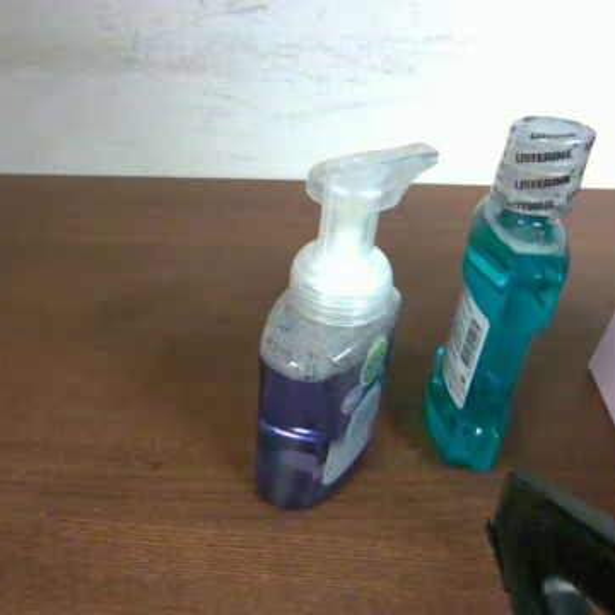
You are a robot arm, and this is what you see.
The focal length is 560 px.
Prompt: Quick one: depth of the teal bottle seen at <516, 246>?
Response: Estimated at 232 mm.

